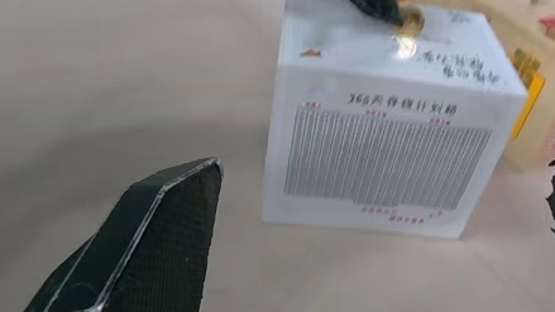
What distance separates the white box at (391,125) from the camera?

About 32.0cm

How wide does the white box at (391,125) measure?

About 15.4cm

